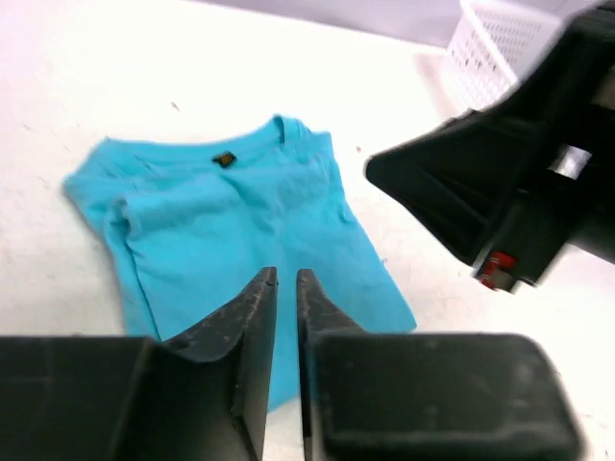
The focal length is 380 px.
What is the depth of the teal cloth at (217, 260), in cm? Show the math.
True span ≈ 20.3 cm
Opposite edges: (123, 304), (345, 201)
Span in pixels = √((345 − 123)² + (304 − 201)²) = 245 px
Depth = focal length × true span ÷ span in pixels = 380 × 20.3 ÷ 245 = 31.5 cm
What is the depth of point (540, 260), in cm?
13.8
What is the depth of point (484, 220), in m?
0.159
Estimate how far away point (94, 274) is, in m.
0.276
